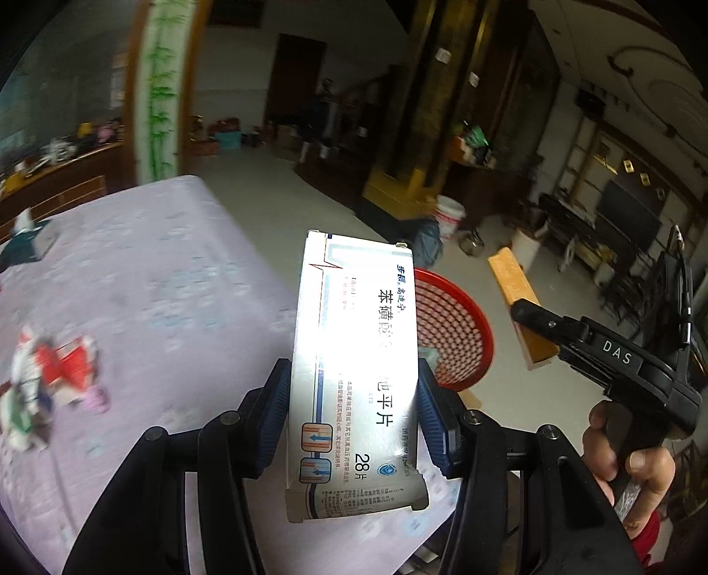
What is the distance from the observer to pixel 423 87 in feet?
4.661

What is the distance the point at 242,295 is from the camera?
0.324 metres

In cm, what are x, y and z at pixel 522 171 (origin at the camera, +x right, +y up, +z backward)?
(282.4, 204.4, -353.5)

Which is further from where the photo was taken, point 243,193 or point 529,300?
point 243,193

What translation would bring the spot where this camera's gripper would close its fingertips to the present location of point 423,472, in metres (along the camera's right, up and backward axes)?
(0.063, -0.123, -0.067)

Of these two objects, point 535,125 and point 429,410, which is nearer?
point 429,410

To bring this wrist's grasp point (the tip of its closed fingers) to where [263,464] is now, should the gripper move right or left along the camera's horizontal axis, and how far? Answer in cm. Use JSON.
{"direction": "left", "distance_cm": 2.6}

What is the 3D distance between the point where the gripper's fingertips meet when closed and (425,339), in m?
0.332

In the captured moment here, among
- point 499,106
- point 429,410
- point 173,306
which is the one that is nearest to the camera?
point 429,410

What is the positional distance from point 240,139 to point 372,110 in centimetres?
208.2

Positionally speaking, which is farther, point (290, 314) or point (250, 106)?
point (250, 106)

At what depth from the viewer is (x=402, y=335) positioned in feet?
0.361

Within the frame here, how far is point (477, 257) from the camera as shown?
231.2cm

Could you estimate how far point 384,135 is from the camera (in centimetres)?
182.4

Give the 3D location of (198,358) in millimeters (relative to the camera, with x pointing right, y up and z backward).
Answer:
(-161, -67, -248)

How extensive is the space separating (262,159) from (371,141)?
4.841ft

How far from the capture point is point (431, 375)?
10.3cm

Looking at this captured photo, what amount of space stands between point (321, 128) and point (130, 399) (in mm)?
3216

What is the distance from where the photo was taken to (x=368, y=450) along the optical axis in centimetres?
9.1

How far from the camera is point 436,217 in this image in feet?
7.351

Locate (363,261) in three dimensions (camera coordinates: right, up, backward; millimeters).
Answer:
(5, 15, -119)

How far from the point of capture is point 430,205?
6.998 feet

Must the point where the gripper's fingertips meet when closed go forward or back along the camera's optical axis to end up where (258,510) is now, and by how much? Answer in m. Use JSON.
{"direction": "forward", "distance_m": 0.024}

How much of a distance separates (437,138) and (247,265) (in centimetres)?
186.4

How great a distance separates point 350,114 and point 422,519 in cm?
350.6

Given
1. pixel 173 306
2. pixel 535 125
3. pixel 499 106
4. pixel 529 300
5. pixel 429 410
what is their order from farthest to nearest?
pixel 535 125 → pixel 499 106 → pixel 173 306 → pixel 529 300 → pixel 429 410

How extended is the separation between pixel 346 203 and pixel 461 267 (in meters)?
1.218
